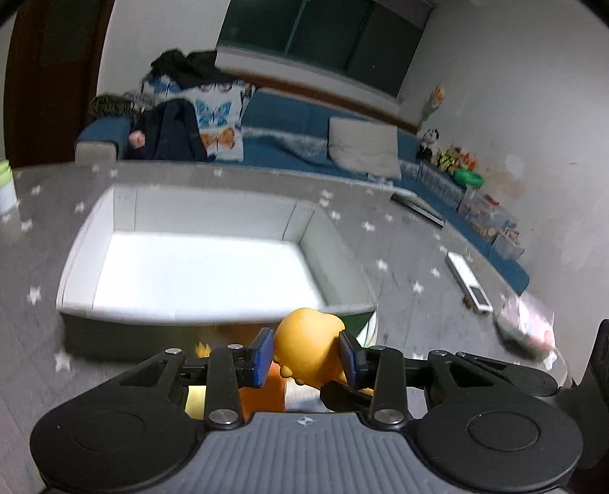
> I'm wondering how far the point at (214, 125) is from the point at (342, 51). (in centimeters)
181.2 centimeters.
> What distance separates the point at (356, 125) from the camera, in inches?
74.2 inches.
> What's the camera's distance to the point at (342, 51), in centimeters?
218.8 centimeters.
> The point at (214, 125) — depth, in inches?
53.7 inches.
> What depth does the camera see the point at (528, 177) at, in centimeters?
156.7 centimeters.
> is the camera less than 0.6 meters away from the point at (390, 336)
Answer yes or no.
Yes.
